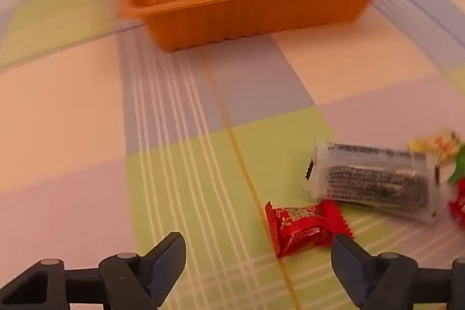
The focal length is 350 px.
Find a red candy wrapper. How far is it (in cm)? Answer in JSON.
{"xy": [296, 229], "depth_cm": 18.4}
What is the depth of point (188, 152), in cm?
23.7
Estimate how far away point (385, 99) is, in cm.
27.9
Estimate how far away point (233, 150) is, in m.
0.24
